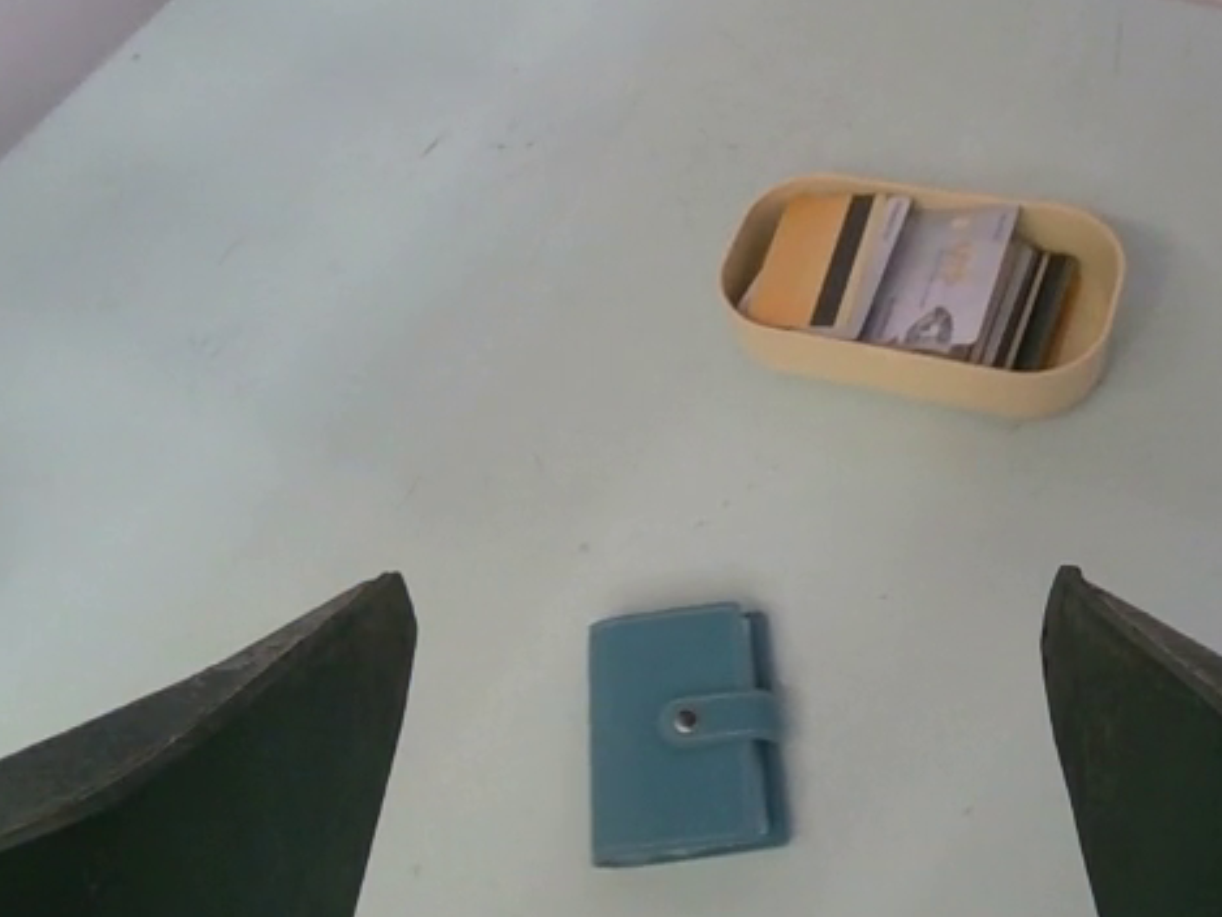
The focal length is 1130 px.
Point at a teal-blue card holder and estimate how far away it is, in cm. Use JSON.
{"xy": [683, 707], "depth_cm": 46.7}
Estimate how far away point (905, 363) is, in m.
0.516
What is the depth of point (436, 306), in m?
0.638
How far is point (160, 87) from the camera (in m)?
0.800
